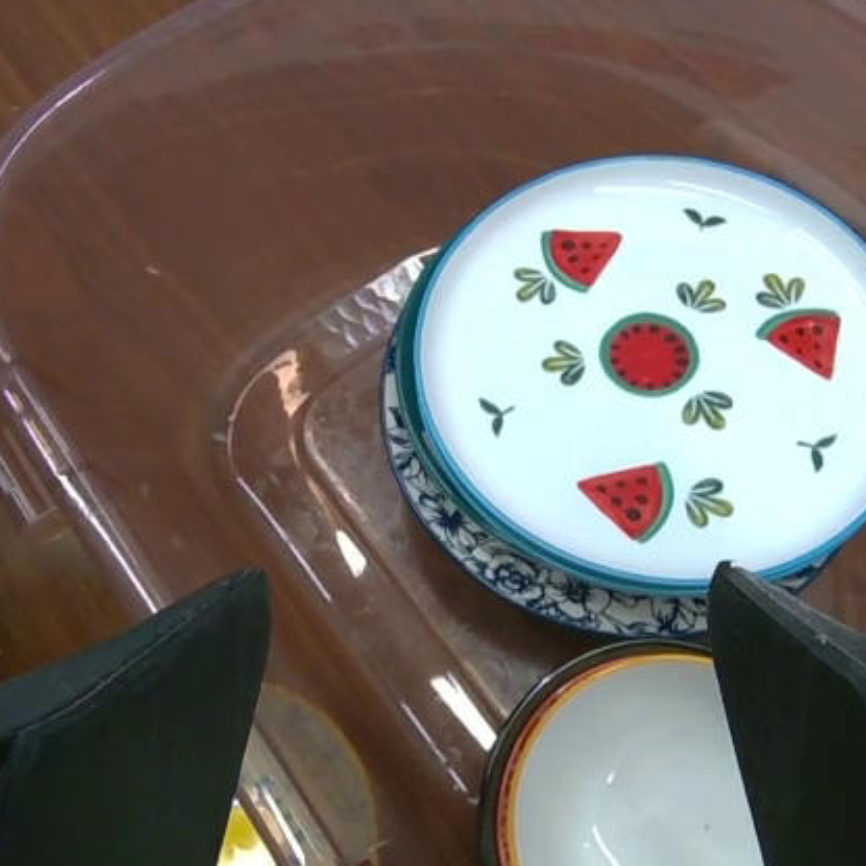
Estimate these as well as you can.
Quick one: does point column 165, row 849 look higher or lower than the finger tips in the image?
Lower
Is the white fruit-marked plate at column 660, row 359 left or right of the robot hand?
Right
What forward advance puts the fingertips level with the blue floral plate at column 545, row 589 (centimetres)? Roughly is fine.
Around 10 centimetres
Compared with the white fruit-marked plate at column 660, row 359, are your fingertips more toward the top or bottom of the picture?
Bottom
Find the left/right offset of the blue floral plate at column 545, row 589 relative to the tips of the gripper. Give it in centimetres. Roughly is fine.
2 centimetres right
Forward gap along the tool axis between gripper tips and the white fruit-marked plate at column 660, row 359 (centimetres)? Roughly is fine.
Around 18 centimetres
